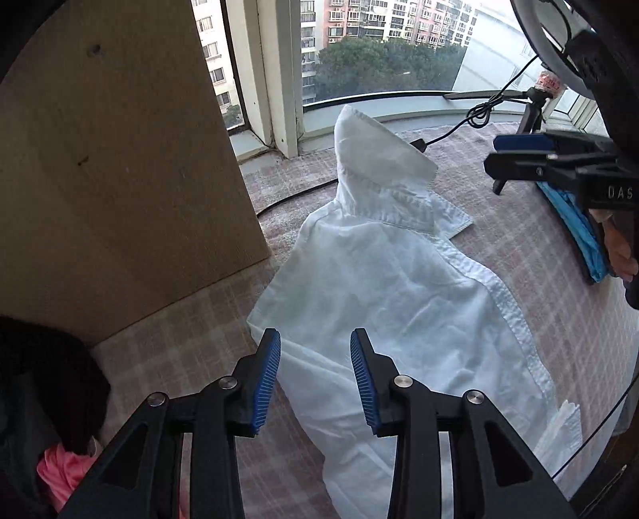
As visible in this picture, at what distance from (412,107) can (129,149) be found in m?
0.367

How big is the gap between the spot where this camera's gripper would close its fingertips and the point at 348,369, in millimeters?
48

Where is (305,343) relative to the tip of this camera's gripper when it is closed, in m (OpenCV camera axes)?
(-0.007, 0.016, 0.035)

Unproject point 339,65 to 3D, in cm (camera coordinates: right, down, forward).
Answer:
(3.0, -25.7, 22.5)

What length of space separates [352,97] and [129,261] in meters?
0.326

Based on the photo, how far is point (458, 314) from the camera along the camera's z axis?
18.2 cm

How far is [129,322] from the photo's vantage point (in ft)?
0.589

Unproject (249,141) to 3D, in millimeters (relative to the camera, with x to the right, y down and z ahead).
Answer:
(-76, -148, 247)

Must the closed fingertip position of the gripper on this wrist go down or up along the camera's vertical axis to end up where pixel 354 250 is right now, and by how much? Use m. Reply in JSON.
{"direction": "up", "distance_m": 0.051}

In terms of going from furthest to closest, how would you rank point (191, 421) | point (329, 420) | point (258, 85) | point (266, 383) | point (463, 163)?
point (463, 163) > point (258, 85) > point (329, 420) > point (266, 383) > point (191, 421)

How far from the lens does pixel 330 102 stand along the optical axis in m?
0.267

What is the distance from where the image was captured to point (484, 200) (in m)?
0.245

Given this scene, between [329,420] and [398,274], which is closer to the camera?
[329,420]

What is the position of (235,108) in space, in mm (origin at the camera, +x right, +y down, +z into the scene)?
(-88, -180, 218)

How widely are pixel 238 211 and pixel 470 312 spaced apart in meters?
0.204

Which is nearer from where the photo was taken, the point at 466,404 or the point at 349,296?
the point at 466,404

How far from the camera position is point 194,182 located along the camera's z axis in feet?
0.413

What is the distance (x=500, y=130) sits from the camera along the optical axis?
317 mm

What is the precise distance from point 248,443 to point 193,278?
142 mm

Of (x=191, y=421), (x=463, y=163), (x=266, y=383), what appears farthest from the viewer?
(x=463, y=163)

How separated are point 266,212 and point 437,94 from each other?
0.368 metres

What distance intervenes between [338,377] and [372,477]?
3.25 inches

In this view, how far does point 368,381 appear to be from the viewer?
0.267ft

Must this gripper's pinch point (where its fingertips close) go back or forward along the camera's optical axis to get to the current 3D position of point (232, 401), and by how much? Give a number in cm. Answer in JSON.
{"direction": "back", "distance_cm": 6.1}

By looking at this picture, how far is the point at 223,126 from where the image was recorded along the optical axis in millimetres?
109

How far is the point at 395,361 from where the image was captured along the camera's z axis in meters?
0.169

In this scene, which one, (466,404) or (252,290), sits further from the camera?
(252,290)
